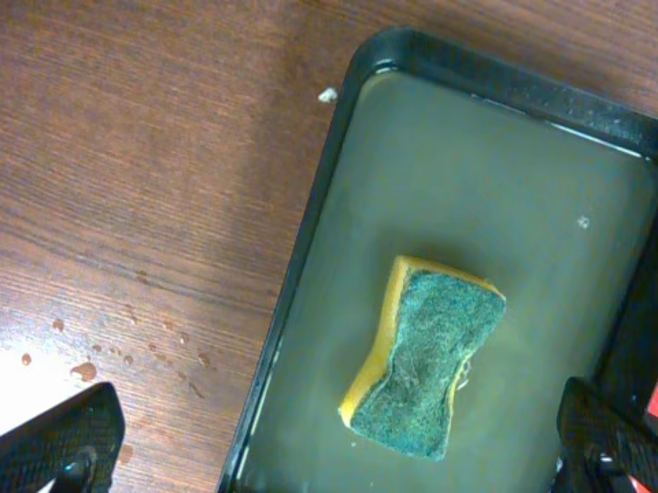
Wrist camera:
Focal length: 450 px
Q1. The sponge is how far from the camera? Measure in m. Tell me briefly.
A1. Somewhere near 0.22m.

